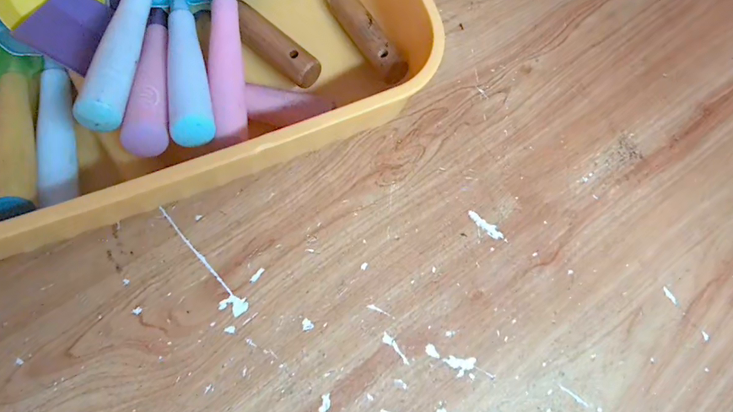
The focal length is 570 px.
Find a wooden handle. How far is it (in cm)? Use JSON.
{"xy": [266, 39], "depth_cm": 39.7}
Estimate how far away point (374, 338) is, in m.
0.357
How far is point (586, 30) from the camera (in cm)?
49.3
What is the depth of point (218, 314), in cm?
34.6
